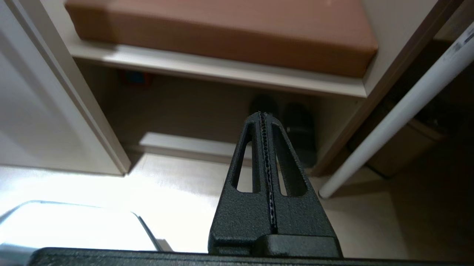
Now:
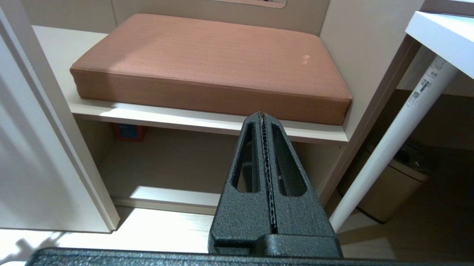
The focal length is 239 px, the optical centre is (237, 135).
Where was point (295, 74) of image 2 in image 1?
[316, 18]
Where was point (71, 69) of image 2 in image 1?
[66, 5]
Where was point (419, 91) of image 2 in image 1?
[463, 42]
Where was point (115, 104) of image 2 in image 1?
[118, 46]
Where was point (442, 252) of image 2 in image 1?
[441, 207]
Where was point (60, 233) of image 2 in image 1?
[77, 174]
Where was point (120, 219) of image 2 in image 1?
[131, 163]
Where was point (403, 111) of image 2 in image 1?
[437, 66]
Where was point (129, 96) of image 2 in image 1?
[132, 38]
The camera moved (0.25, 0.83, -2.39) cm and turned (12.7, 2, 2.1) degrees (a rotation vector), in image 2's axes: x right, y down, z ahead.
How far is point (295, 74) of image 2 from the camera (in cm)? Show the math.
Same point in image 1: (316, 18)
Lens distortion: small
Corrected for the turn = (316, 18) rotated by (-12.7, -2, -2.1) degrees = (298, 77)
Disparity in x = 298 − 295 = 3 px, too small to triangulate
Depth by eye ≈ 61.3 cm
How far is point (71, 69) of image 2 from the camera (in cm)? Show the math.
Same point in image 1: (66, 5)
Lens distortion: small
Corrected for the turn = (66, 5) rotated by (-12.7, -2, -2.1) degrees = (65, 71)
Disparity in x = 65 − 71 = -6 px, too small to triangulate
Depth by eye ≈ 55.7 cm
